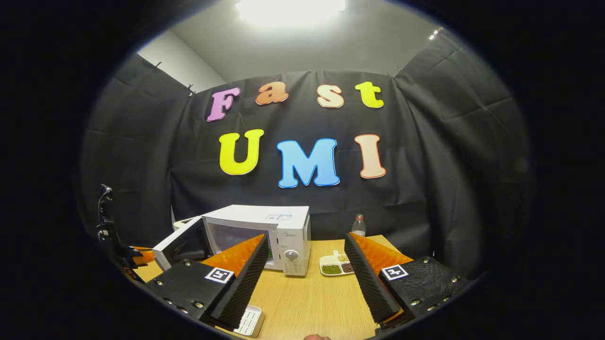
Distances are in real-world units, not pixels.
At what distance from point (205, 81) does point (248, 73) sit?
71.5 cm

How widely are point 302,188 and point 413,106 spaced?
0.96m

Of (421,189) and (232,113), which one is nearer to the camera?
(421,189)

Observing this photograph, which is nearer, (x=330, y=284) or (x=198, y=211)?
(x=330, y=284)

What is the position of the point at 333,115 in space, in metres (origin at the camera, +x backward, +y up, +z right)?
(-0.859, 0.400, 0.185)

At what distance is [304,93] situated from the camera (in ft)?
2.90

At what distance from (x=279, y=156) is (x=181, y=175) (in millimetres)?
793

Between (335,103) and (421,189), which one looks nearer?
(421,189)

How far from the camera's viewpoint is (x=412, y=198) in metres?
0.73

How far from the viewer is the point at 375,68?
1563 millimetres

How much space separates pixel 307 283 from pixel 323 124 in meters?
0.89

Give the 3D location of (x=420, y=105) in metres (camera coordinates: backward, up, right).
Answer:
(-0.642, 0.479, 0.727)

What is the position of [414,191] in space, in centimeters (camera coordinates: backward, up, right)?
(-72.6, -12.9, 66.6)

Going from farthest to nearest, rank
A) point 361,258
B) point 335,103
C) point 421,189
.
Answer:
point 335,103 > point 421,189 > point 361,258

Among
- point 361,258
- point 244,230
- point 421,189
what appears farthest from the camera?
point 421,189

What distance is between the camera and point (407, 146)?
77.0cm

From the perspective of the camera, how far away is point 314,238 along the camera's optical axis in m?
0.78

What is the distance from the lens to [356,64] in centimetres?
157.3

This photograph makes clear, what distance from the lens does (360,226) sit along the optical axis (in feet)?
1.85

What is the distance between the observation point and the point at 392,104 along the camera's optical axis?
2.729 feet

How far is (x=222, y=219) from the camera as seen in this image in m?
0.46

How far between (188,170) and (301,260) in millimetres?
1009

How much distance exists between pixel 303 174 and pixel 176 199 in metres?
1.01
